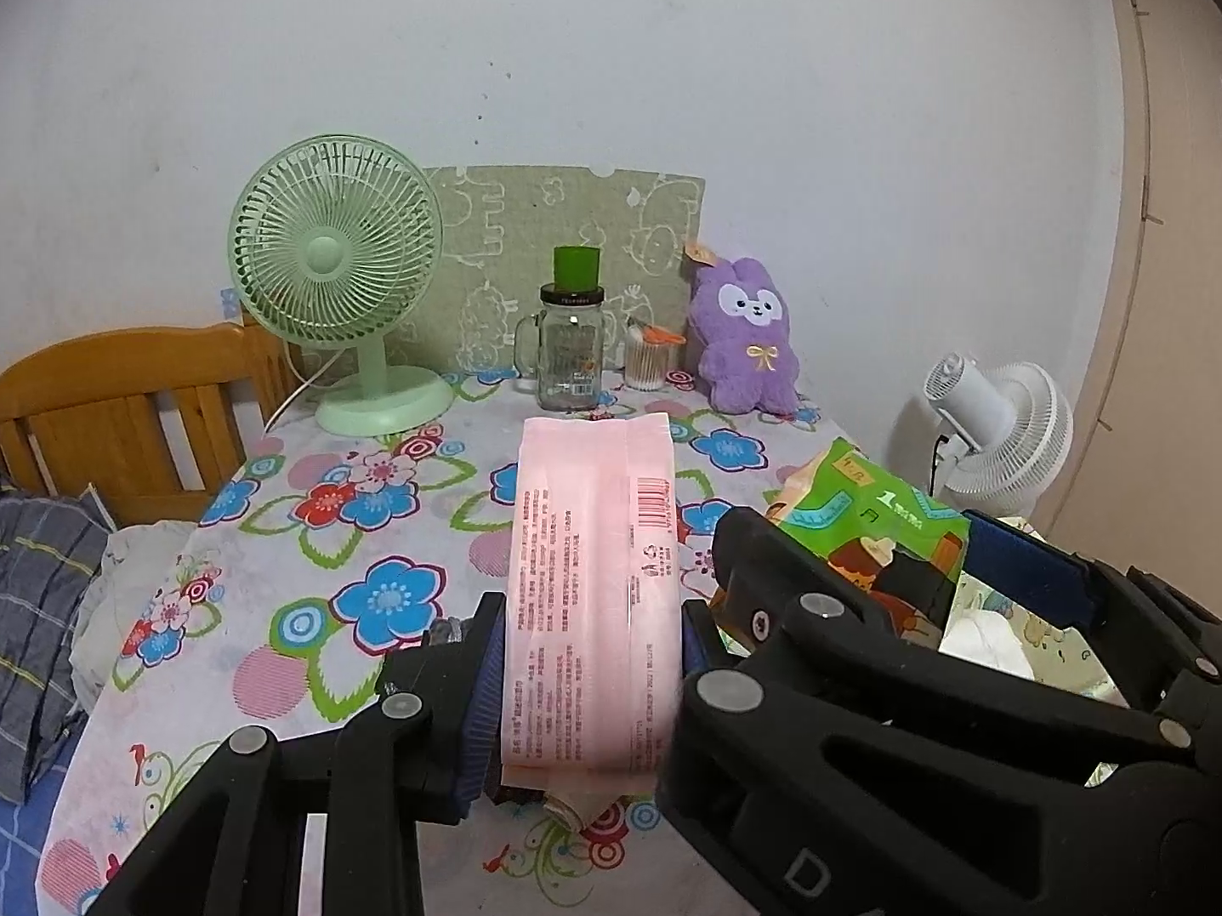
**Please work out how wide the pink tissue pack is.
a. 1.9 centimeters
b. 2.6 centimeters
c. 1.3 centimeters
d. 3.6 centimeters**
d

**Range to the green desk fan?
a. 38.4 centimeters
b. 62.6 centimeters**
a

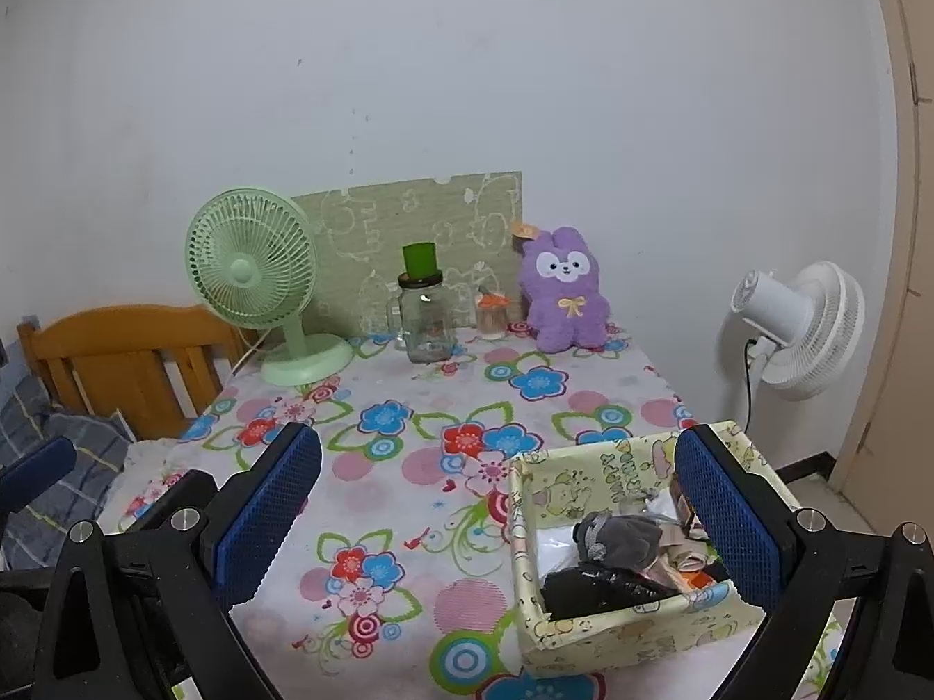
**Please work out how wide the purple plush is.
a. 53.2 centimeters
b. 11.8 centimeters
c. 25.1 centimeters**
b

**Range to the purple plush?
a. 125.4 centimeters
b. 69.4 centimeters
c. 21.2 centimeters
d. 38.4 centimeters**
b

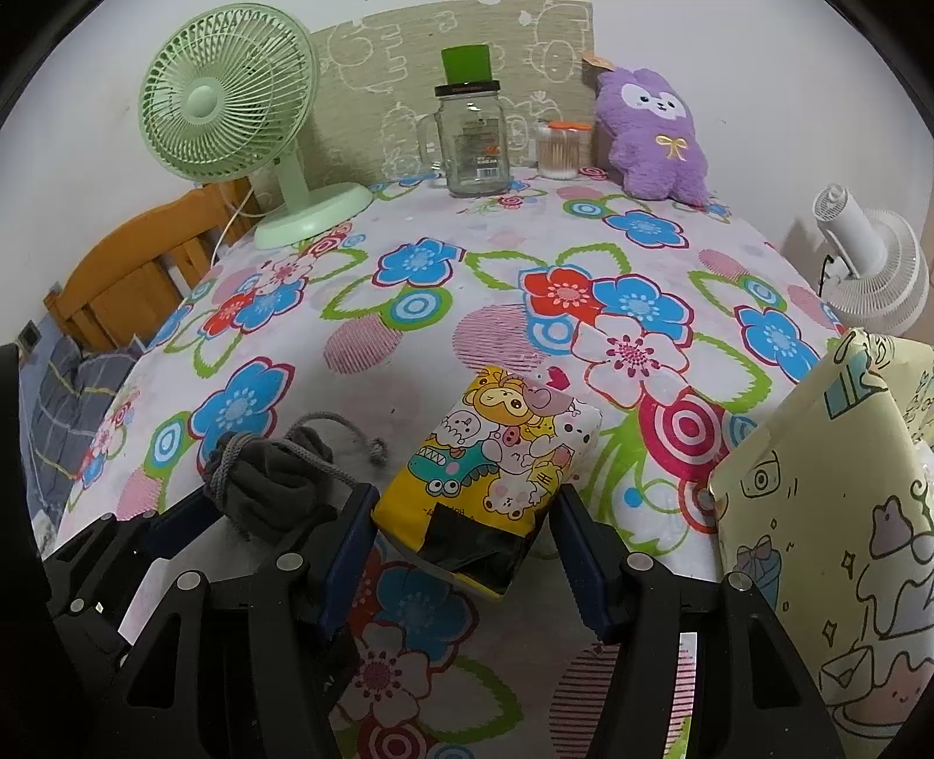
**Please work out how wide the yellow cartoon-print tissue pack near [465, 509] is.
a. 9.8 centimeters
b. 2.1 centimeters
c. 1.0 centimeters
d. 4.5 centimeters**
d

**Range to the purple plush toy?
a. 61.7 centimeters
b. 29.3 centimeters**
b

